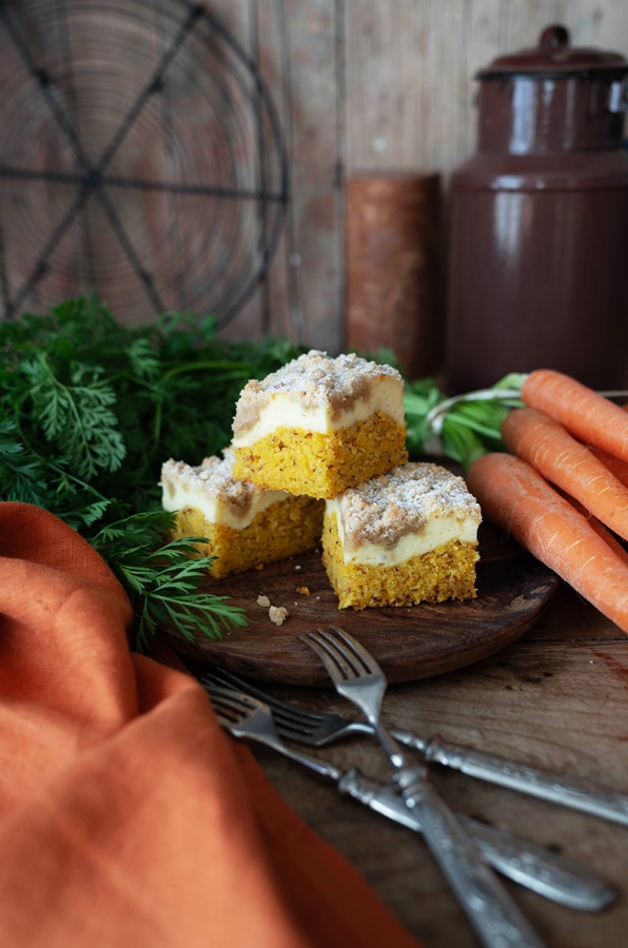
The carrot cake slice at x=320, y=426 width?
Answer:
About 5.9 cm, judging by the image.
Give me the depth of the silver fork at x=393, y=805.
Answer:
Close to 44.0 cm.
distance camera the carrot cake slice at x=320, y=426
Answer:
About 54.0 cm from the camera.
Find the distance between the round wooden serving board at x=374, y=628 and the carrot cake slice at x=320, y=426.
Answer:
Just about 8.5 cm.
